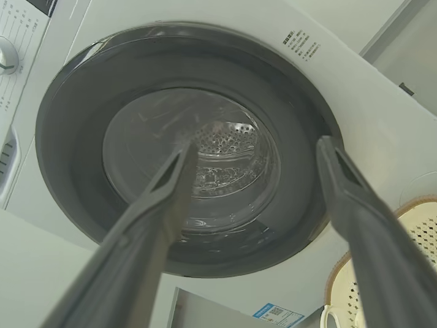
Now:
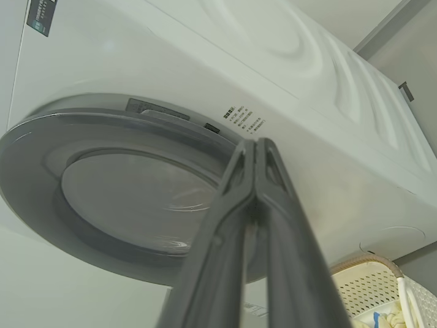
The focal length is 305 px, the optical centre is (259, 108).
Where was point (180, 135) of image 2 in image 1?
[247, 52]
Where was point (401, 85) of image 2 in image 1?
[400, 85]
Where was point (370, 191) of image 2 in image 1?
[408, 128]
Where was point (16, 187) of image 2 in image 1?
[56, 139]
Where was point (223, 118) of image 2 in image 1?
[282, 44]
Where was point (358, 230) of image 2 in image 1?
[396, 182]
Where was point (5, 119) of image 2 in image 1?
[62, 58]
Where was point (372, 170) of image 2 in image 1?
[410, 102]
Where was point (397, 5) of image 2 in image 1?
[385, 22]
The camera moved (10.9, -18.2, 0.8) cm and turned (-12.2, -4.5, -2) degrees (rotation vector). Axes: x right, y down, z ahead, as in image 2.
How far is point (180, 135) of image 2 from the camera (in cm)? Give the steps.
Match in image 1: (247, 52)
Lens distortion: small
With the camera's turn undone = (247, 52) rotated by (12.2, 4.5, 2) degrees = (274, -19)
Parallax in y = -19 - 135 = -154 px
Pixels from centre = -19 - 108 = -127 px
Depth = (focal length · move down - pixels from centre · move ahead) / parallax = (305 · (-18.2) - (-127) · 0.8) / (-154) = (-5551 - (-101.6)) / (-154) = -5449.4 / (-154) = 35.4 cm
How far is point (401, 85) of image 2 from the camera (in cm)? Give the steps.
Match in image 1: (400, 85)
Lens distortion: small
With the camera's turn undone = (400, 85) rotated by (12.2, 4.5, 2) degrees = (439, 21)
Parallax in y = 21 - 85 = -64 px
Pixels from centre = 21 - 108 = -87 px
Depth = (focal length · move down - pixels from centre · move ahead) / parallax = (305 · (-18.2) - (-87) · 0.8) / (-64) = (-5551 - (-69.6)) / (-64) = -5481.4 / (-64) = 85.6 cm
